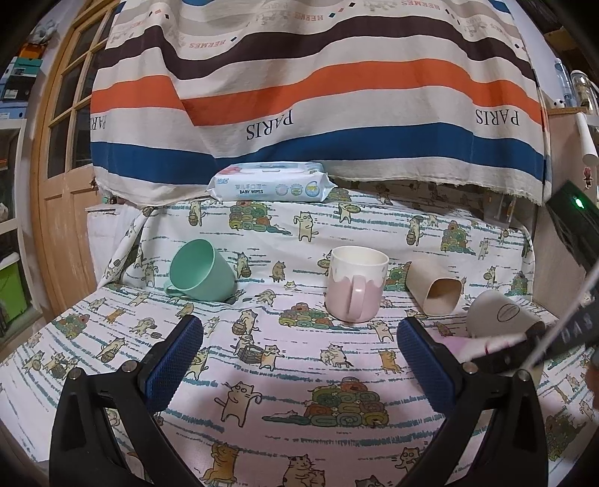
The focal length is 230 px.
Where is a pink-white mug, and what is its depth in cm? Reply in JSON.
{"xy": [356, 269], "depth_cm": 28.6}
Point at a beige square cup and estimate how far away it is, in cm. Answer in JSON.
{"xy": [440, 290], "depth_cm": 36.2}
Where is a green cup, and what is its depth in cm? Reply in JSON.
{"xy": [188, 278], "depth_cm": 35.8}
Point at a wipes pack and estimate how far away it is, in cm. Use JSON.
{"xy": [265, 181], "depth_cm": 37.0}
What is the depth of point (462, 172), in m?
0.33
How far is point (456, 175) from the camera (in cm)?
33.0
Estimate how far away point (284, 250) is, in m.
0.40
